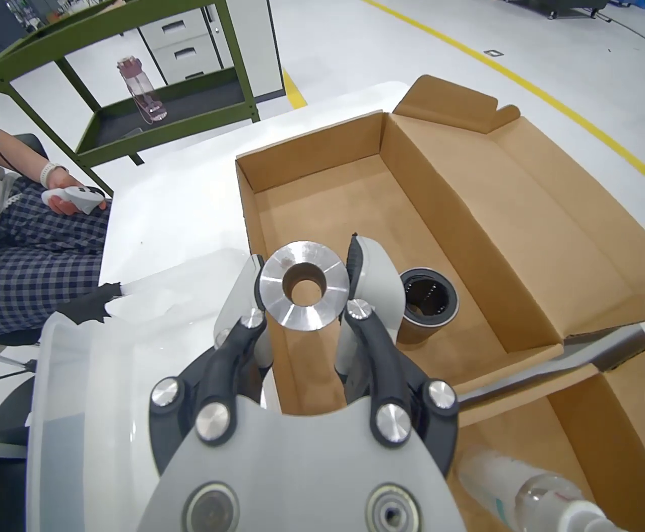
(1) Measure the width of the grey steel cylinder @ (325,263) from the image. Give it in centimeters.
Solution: 4.1
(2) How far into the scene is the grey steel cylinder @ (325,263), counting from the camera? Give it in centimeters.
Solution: 11.1
